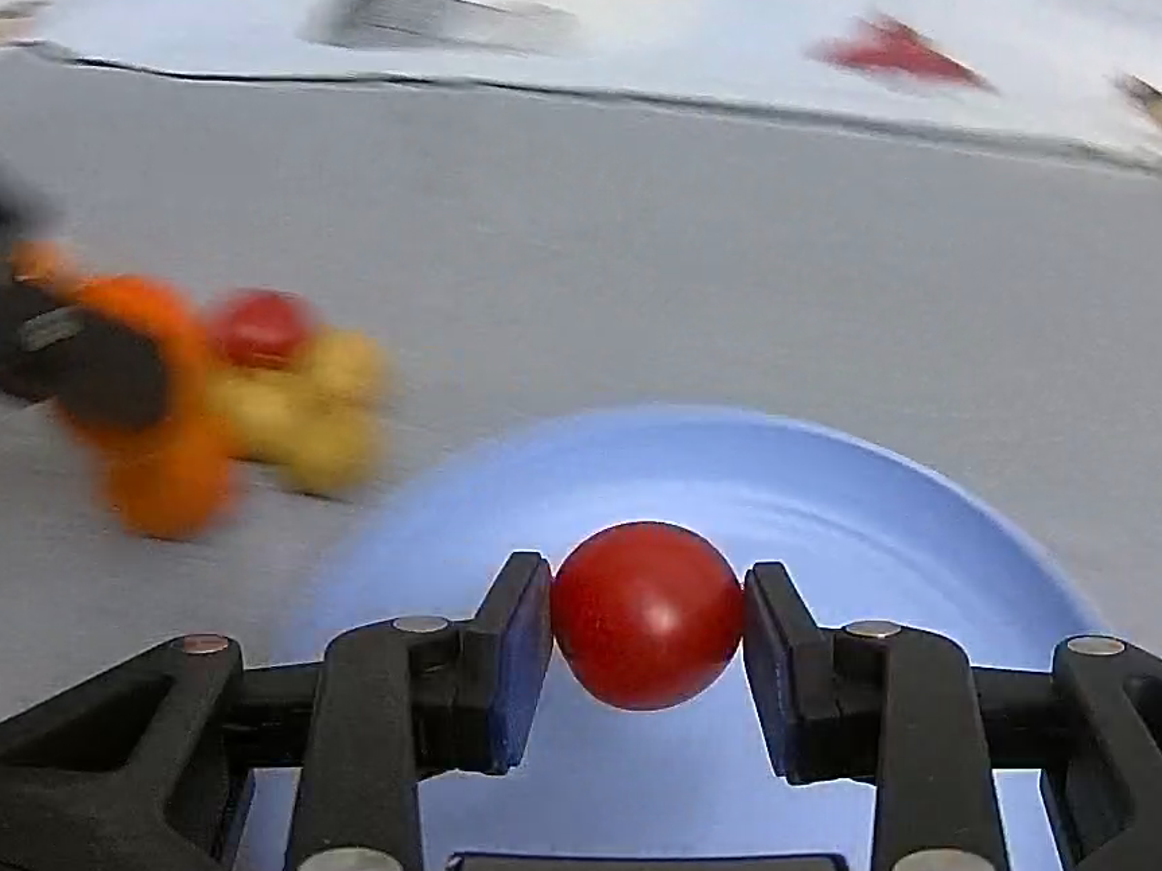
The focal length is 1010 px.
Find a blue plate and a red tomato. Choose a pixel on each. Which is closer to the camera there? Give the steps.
Blue plate: pixel (871, 535), depth ≈ 26.0 cm
Red tomato: pixel (646, 607), depth ≈ 13.3 cm
Depths: 13.3 < 26.0
Closer to the camera: red tomato
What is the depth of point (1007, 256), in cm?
36.3
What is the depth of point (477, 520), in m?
0.24
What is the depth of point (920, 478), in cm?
25.7
